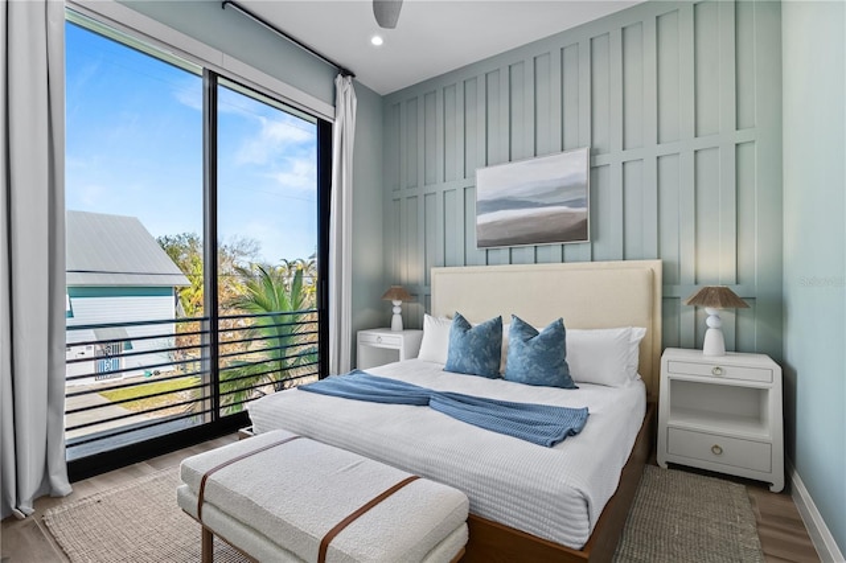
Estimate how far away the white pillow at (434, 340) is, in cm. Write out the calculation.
Edge pixels: (438, 316), (431, 363)
True span ≈ 36.6 cm
Span in the image = √((438 - 431)² + (363 - 316)²) = 48 px
Focal length ≈ 420 px
Distance = focal length · true span / span in the image = 420 · 36.6 / 48 = 320.2 cm
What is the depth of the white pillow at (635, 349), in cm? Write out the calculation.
Edge pixels: (638, 327), (632, 380)
True span ≈ 33.6 cm
Span in the image = √((638 - 632)² + (380 - 327)²) = 53 px
Distance = focal length · true span / span in the image = 420 · 33.6 / 53 = 266.3 cm
